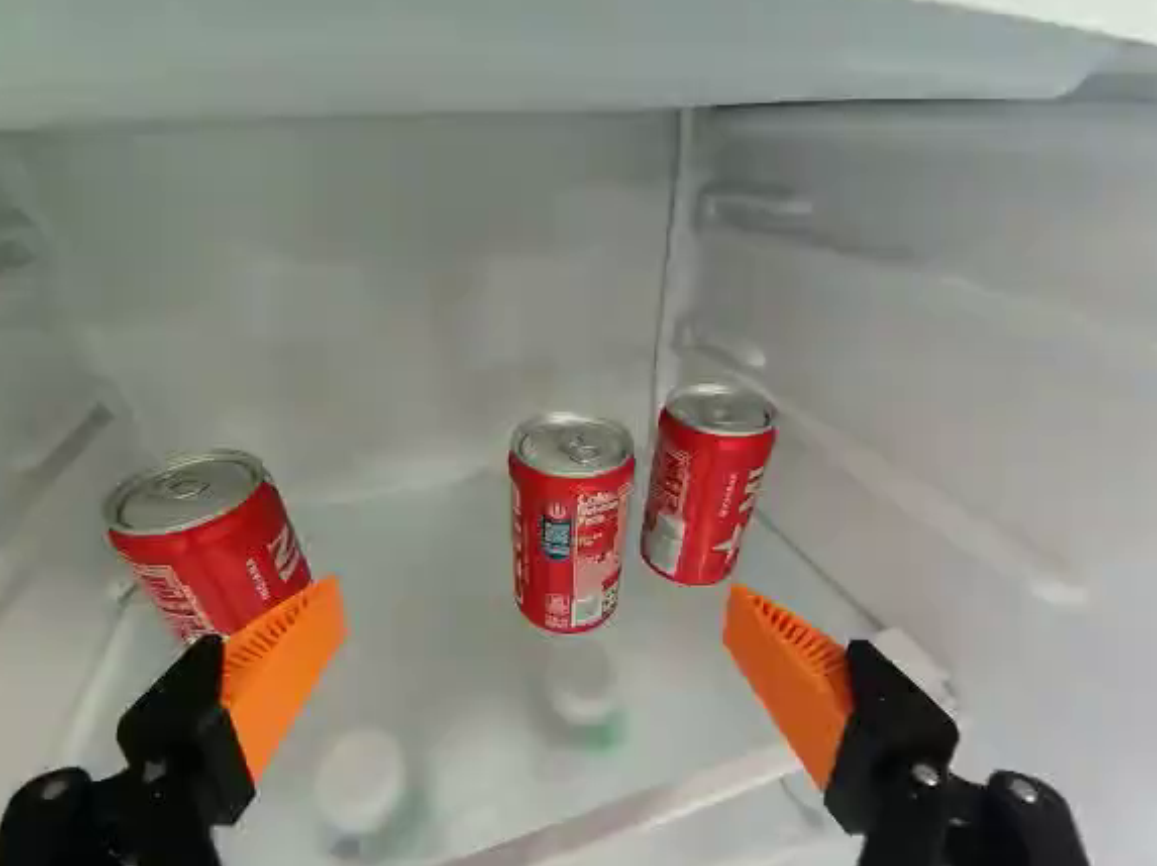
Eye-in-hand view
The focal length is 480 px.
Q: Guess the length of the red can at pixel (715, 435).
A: 4.3 inches
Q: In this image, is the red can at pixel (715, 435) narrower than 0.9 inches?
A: nope
